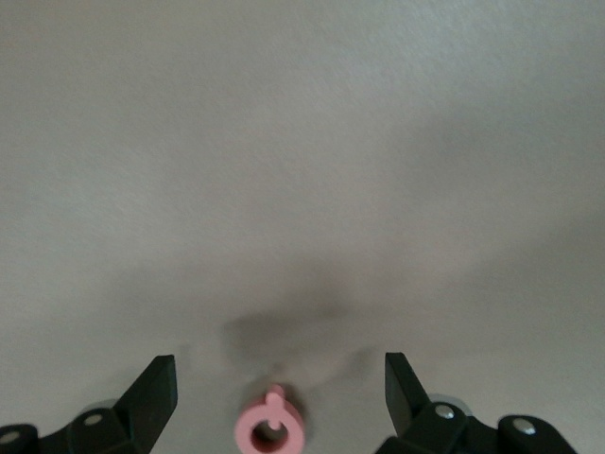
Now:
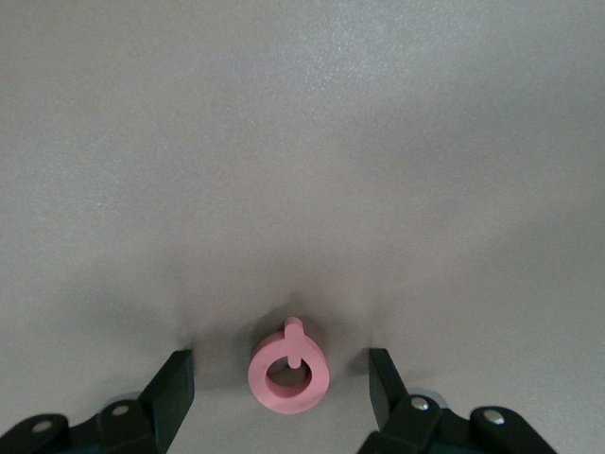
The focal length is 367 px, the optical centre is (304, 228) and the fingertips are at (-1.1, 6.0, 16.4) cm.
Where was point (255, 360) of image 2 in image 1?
[241, 420]
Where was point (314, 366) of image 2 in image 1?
[291, 429]
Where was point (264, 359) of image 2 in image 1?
[248, 419]
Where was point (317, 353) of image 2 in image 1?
[294, 418]
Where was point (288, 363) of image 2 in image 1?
[269, 425]
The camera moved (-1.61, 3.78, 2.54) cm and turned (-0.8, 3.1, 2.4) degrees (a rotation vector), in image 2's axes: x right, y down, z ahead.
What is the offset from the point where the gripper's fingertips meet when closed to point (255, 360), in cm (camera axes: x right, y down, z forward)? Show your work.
In image 1: (241, 420)
Lens distortion: small
Corrected for the turn = (241, 420) rotated by (0.8, -3.1, -2.4) degrees = (229, 418)
Disparity in y = 418 - 360 = 58 px
Pixels from centre = 418 - 228 = 190 px
Depth = (focal length · move down - pixels from centre · move ahead) / disparity = (367 · 3.78 - 190 · 2.54) / 58 = (1387.26 - 482.6) / 58 = 904.66 / 58 = 15.6 cm
Right of the camera = (x - centre x) · depth / focal length = (255 - 304) · 15.6 / 367 = -2.1 cm
Down from the camera = (y - centre y) · depth / focal length = (360 - 228) · 15.6 / 367 = 5.6 cm
Offset = (right, down, depth) - fingertips = (-2.1, 5.6, 15.6) - (-1.1, 6.0, 16.4) = (-1.0, -0.4, -0.8) cm
Between the fingers? yes
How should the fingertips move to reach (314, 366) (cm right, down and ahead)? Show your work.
In image 1: (291, 429)
Lens distortion: small
Corrected for the turn = (291, 429) rotated by (0.8, -3.1, -2.4) degrees = (280, 424)
Disparity in y = 424 - 366 = 58 px
Pixels from centre = 424 - 228 = 196 px
Depth = (focal length · move down - pixels from centre · move ahead) / disparity = (367 · 3.78 - 196 · 2.54) / 58 = (1387.26 - 497.84) / 58 = 889.42 / 58 = 15.3 cm
Right of the camera = (x - centre x) · depth / focal length = (314 - 304) · 15.3 / 367 = 0.4 cm
Down from the camera = (y - centre y) · depth / focal length = (366 - 228) · 15.3 / 367 = 5.8 cm
Offset = (right, down, depth) - fingertips = (0.4, 5.8, 15.3) - (-1.1, 6.0, 16.4) = (1.5, -0.2, -1.1) cm
Between the fingers? yes
